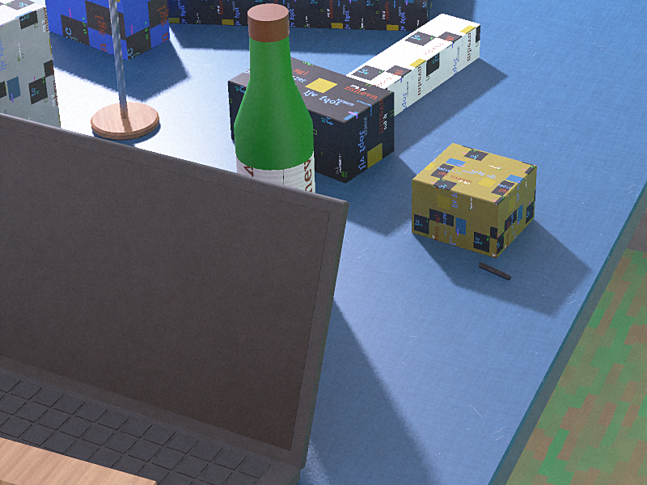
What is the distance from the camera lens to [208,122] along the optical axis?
153.6 centimetres

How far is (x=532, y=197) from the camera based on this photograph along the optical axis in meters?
1.361

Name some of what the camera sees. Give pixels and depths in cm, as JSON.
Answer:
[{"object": "box", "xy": [473, 200], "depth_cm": 131.2}]

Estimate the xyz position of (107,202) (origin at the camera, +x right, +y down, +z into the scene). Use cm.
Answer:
(-15.1, -2.8, 114.1)

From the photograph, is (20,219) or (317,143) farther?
(317,143)

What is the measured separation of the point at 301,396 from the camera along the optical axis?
1.092 meters

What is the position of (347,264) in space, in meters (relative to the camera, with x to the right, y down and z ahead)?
(0.019, 0.018, 1.327)

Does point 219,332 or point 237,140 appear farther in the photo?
point 237,140

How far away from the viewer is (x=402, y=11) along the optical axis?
1.679m

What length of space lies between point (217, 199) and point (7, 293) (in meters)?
0.193

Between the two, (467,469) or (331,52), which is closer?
(467,469)

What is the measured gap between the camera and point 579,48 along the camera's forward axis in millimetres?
1648

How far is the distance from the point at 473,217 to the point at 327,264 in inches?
10.96

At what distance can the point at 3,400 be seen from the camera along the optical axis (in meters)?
1.167

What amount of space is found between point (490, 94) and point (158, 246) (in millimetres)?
541

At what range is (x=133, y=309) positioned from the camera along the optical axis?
114.2 centimetres

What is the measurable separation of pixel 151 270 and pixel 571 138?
0.512 metres

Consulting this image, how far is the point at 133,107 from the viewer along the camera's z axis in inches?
60.96
